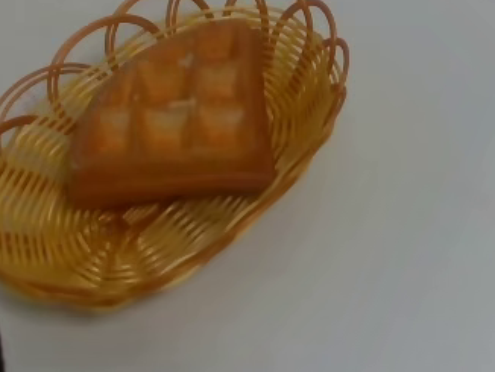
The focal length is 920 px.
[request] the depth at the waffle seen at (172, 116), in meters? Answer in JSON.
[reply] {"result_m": 0.373}
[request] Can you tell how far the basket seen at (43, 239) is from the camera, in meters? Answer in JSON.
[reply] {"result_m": 0.378}
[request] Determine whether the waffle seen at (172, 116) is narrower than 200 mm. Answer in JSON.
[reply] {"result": true}
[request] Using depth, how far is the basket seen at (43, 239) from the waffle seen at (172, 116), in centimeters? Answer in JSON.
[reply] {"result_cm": 7.3}
